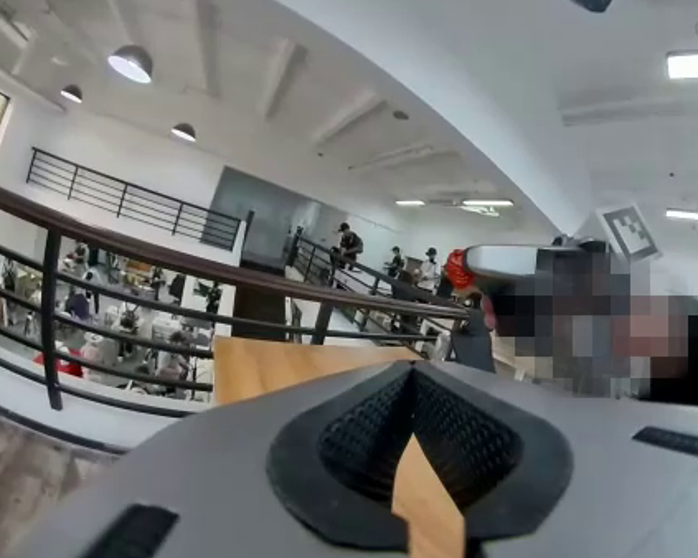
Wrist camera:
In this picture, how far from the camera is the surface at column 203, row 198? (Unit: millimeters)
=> About 4821 millimeters.
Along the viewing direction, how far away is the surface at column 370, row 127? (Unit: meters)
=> About 3.871 meters.
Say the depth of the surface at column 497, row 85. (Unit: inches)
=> About 46.5 inches.
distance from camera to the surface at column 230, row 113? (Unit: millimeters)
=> About 4443 millimeters.
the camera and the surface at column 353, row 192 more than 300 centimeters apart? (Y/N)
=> Y.
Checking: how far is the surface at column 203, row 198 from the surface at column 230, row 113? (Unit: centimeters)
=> About 181.2 centimeters.
